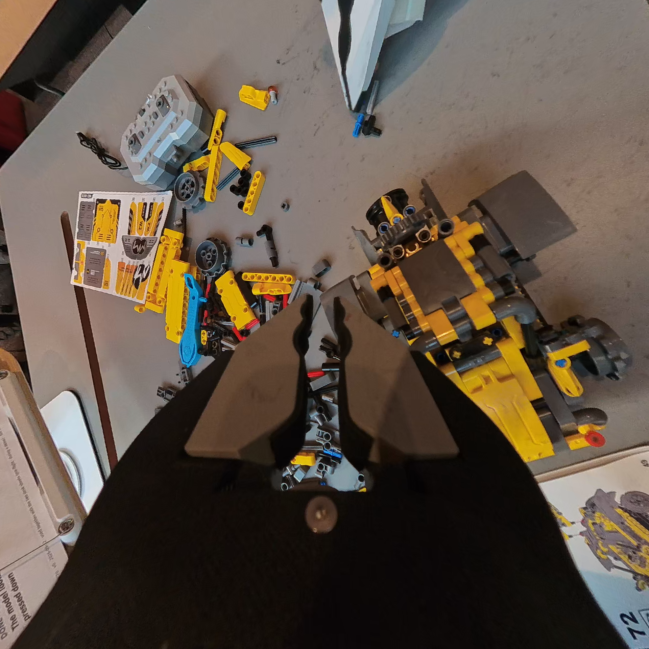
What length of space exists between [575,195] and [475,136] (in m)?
0.08

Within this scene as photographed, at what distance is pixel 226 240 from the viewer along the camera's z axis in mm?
281

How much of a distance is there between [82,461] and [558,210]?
560 millimetres

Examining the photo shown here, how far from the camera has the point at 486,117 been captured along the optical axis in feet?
0.63

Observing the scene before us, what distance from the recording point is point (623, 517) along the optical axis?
16.6cm

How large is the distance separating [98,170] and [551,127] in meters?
0.49

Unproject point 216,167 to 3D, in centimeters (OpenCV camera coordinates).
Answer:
(-11.0, -16.0, 27.8)

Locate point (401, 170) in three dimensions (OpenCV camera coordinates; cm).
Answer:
(6.0, -12.1, 21.4)

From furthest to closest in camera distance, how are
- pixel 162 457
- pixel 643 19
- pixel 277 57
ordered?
pixel 277 57 → pixel 643 19 → pixel 162 457

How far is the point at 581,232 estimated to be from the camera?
6.79 inches

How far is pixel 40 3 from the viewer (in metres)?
0.30

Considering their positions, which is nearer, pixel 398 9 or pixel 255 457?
pixel 255 457

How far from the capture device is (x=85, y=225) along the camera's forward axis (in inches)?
14.54

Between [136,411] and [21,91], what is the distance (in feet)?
2.05

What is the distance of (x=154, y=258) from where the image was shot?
11.68 inches

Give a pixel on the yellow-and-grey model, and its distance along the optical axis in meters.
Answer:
(467, 316), 0.120 meters

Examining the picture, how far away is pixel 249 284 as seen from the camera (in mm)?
269

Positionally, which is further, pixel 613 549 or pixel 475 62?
pixel 475 62
